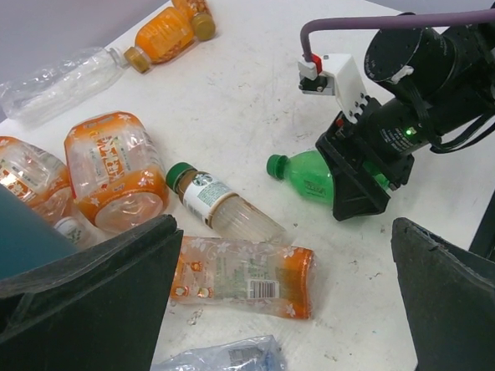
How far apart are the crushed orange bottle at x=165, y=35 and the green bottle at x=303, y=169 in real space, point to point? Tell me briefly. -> About 36.0cm, straight-line.
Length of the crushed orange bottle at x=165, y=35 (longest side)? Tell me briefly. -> About 12.0cm, I think.
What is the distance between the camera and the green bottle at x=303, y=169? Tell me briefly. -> 44.9cm.
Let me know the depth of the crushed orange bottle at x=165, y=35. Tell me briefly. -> Around 60.5cm.
